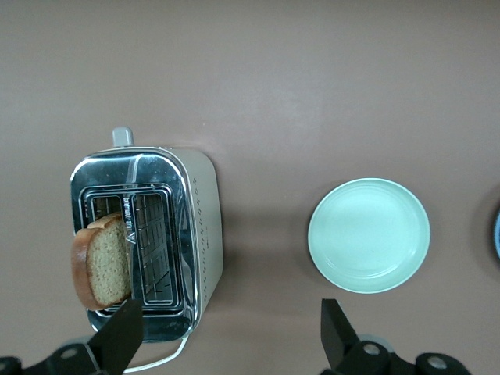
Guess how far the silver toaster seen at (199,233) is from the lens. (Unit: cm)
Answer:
37.9cm, roughly.
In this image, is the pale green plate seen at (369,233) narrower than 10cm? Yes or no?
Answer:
no
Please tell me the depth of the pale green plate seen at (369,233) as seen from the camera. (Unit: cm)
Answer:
Approximately 51.6cm.
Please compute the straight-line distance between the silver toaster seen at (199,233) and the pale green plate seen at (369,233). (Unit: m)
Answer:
Roughly 0.300m.
